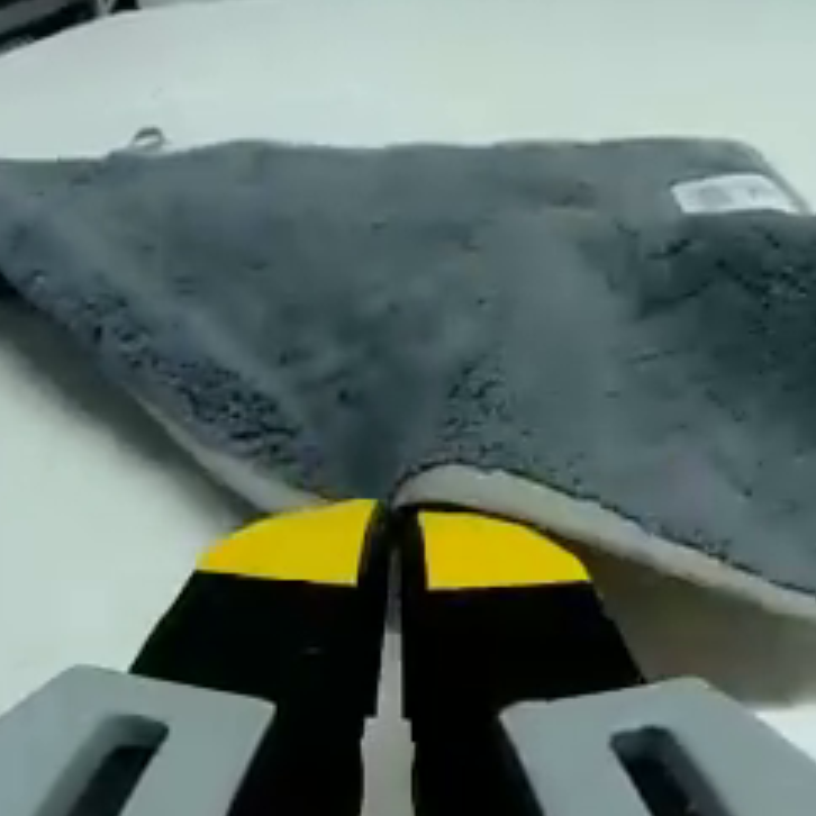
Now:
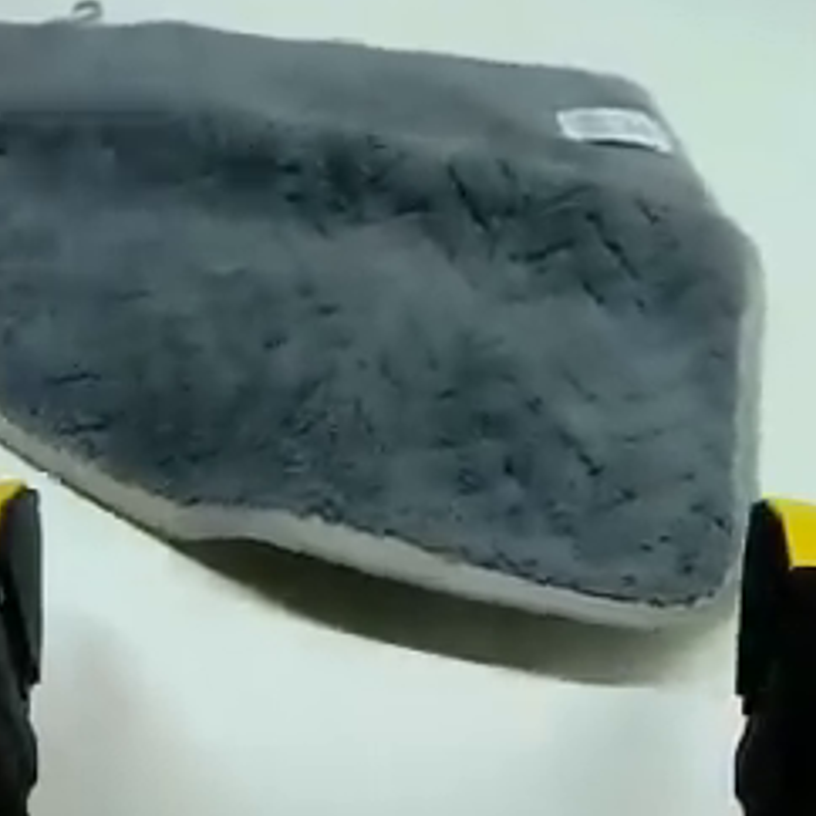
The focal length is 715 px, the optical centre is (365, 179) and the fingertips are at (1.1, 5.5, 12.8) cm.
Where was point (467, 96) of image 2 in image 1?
[576, 183]
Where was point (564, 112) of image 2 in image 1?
[680, 187]
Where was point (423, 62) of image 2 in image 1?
[520, 155]
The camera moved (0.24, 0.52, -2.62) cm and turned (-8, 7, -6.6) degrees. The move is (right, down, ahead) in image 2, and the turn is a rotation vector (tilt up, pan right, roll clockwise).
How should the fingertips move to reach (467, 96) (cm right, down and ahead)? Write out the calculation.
Match in image 1: (576, 183)
Lens distortion: too large to triangulate
Depth by eye ~ 31.0 cm
Right of the camera = (x - centre x) * depth / focal length = (467 - 365) * 31.0 / 715 = 4.4 cm
Down from the camera = (y - centre y) * depth / focal length = (96 - 179) * 31.0 / 715 = -3.6 cm
From the fingertips = (right, down, depth) - fingertips = (4.4, -3.6, 31.0) - (1.1, 5.5, 12.8) = (3.3, -9.1, 18.2) cm
Would closing now pinch that exact spot? no
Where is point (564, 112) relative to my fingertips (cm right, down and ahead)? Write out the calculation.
Match in image 1: (680, 187)
Lens distortion: too large to triangulate
Depth by eye ~ 30.6 cm
Right of the camera ~ 8.8 cm
Down from the camera ~ -3.0 cm
From the fingertips = (right, down, depth) - fingertips = (8.8, -3.0, 30.6) - (1.1, 5.5, 12.8) = (7.7, -8.5, 17.8) cm
Would closing now pinch that exact spot? no
